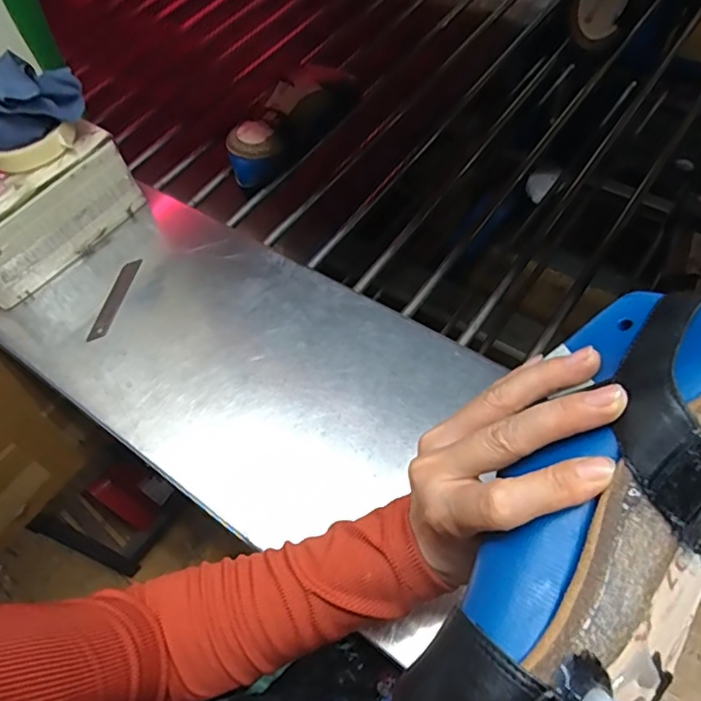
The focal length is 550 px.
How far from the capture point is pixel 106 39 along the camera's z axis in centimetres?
96.3

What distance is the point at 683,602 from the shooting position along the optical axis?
0.657 ft

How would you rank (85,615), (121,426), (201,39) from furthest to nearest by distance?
(201,39), (121,426), (85,615)

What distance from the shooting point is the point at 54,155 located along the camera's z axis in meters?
0.551

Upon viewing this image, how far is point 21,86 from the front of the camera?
0.518 metres

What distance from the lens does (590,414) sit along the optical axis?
21.0cm

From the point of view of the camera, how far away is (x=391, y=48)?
2.735ft

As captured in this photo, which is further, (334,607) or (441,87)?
(441,87)

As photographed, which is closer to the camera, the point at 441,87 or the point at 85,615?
the point at 85,615

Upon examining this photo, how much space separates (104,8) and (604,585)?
122.7 cm

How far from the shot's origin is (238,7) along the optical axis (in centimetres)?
91.8

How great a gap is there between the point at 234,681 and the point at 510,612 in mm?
215

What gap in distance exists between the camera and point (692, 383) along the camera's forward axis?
0.650 feet

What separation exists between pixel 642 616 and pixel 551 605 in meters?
0.031

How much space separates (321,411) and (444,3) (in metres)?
0.788

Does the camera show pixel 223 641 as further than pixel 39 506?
No

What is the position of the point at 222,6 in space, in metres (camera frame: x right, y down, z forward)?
(-0.215, -0.576, 0.927)

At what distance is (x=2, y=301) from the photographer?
56.0cm

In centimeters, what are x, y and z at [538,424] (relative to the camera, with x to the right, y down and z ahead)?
(7.4, 2.9, 21.9)

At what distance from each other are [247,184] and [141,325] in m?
0.237

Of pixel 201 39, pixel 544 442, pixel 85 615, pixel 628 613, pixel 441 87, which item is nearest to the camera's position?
pixel 628 613

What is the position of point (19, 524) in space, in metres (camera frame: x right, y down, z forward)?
(-0.499, 0.262, 0.834)

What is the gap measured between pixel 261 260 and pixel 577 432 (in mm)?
420
